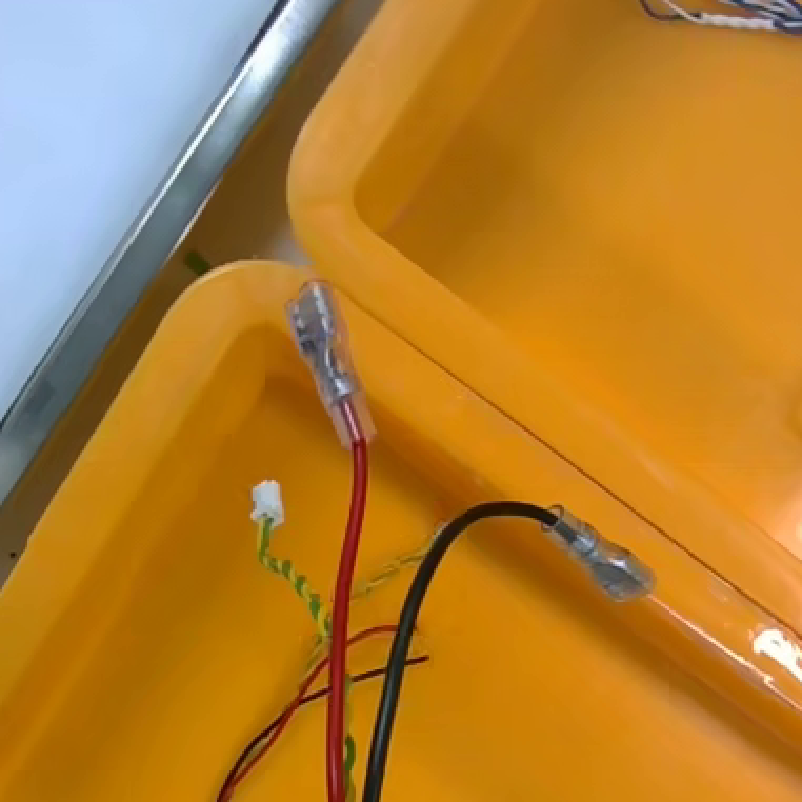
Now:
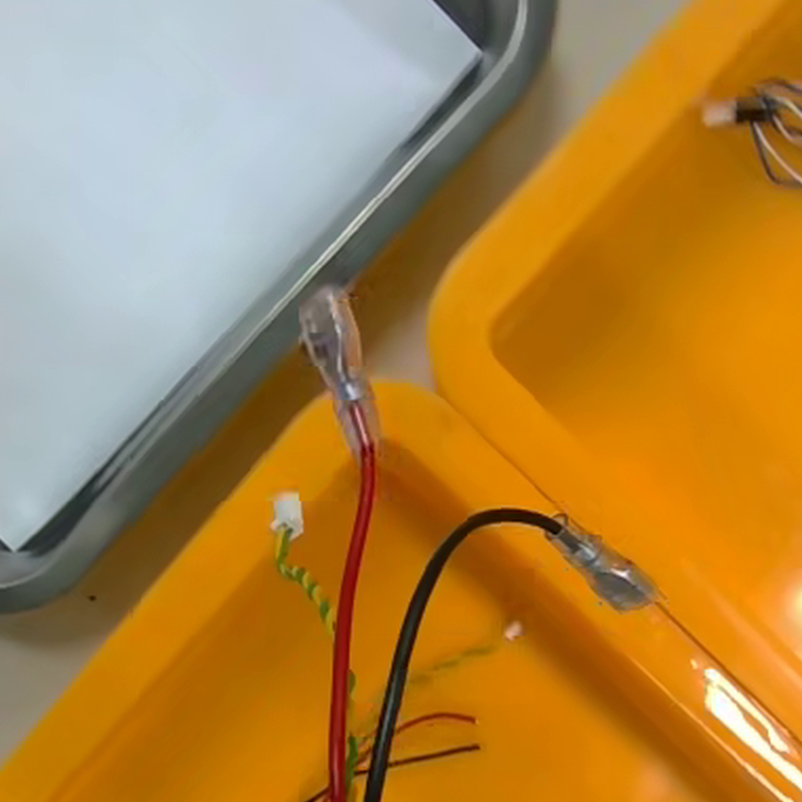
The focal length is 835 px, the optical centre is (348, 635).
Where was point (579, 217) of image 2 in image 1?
[431, 59]
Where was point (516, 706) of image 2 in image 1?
[461, 610]
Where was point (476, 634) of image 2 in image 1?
[412, 539]
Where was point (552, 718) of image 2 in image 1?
[500, 618]
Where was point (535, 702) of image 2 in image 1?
[480, 603]
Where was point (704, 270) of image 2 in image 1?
[593, 125]
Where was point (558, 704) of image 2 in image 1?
[504, 602]
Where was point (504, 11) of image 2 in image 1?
out of view
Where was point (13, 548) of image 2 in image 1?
out of view
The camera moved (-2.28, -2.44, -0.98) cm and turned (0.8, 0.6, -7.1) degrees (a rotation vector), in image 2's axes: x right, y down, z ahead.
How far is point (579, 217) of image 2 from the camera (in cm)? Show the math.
Same point in image 1: (431, 59)
Lens distortion: too large to triangulate
Depth by eye ~ 19.7 cm
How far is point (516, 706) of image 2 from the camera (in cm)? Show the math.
Same point in image 1: (461, 610)
Lens distortion: small
Corrected for the turn = (461, 610) rotated by (-0.8, -0.6, 7.1) degrees = (454, 635)
Shift in y = 635 - 706 = -71 px
Pixels from centre = 635 - 635 = 0 px
Depth = (focal length * move down - pixels from centre * move ahead) / shift = (835 * (-2.44) - 0 * (-0.98)) / (-71) = (-2037.4 - 0) / (-71) = -2037.4 / (-71) = 28.7 cm
